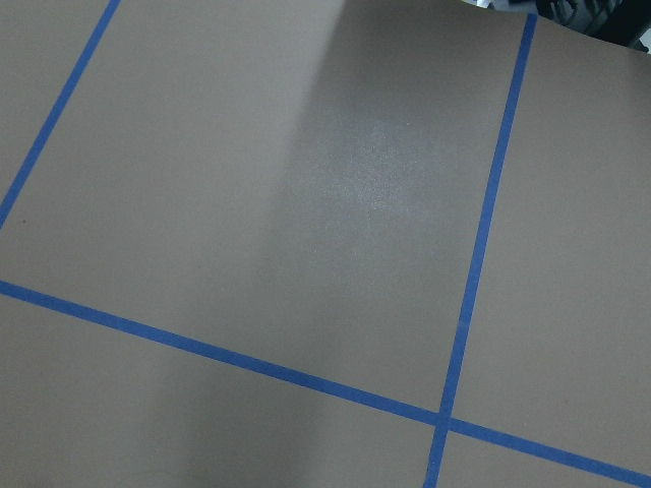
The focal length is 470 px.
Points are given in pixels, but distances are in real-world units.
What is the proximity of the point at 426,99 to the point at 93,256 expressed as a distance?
331mm

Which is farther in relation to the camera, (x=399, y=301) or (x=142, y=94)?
(x=142, y=94)

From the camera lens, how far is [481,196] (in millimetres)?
424

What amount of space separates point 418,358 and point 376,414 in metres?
0.056

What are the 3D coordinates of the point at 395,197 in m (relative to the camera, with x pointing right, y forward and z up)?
(0.062, 0.420, 0.040)

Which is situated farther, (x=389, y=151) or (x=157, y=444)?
(x=389, y=151)

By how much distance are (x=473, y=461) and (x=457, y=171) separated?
244 millimetres

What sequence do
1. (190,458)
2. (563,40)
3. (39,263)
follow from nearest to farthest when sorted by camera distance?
(190,458), (39,263), (563,40)

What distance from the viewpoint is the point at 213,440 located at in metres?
0.359

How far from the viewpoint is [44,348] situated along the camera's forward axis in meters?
0.370

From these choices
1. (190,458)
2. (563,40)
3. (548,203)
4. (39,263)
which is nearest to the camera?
(190,458)

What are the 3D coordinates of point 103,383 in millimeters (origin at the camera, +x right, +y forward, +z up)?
(-173, 366, -111)

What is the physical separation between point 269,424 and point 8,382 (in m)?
0.204

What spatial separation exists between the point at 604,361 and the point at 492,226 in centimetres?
14.4

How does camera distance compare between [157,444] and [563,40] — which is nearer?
[157,444]

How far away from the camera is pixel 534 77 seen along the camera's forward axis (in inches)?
18.13

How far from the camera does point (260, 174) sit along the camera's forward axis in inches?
16.47

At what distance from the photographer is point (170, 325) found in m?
0.380

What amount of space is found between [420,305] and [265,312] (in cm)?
12.9

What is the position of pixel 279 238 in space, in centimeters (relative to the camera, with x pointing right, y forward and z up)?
(-4.0, 40.4, 0.3)

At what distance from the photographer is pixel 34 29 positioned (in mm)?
444

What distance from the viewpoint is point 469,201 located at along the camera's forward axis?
422mm

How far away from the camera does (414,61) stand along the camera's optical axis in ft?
1.503
